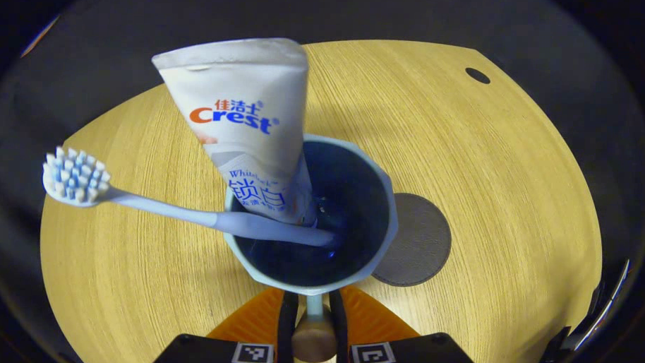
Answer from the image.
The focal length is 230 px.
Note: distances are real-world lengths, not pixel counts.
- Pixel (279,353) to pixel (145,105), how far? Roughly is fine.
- Taking depth into account, pixel (279,353) and pixel (145,105) are 19 inches apart.
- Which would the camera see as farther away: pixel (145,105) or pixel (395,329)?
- Of pixel (145,105) and pixel (395,329), the one farther from the camera is pixel (145,105).
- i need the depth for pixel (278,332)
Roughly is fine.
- Measured from the camera, pixel (278,332) is 3 inches away.
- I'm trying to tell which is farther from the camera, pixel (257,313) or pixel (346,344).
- Of pixel (257,313) and pixel (346,344), the more remote from the camera is pixel (257,313).
